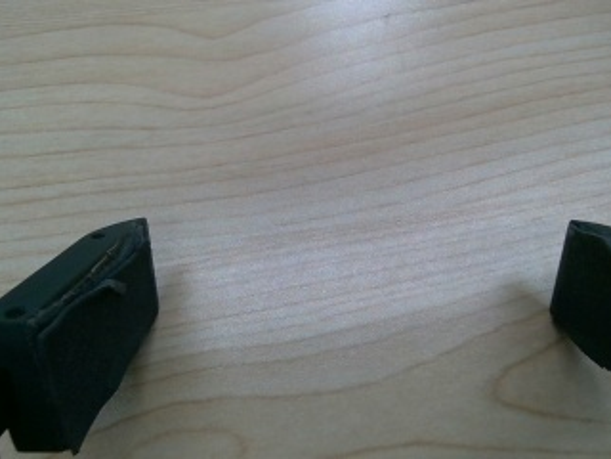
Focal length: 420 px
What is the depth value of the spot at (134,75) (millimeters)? 128 mm
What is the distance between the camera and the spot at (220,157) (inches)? 4.5 in
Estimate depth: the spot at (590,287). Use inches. 3.0 in
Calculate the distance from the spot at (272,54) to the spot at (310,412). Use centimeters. 10.3 cm
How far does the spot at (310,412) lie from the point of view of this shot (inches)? 3.4 in
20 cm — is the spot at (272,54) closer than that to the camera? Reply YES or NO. YES
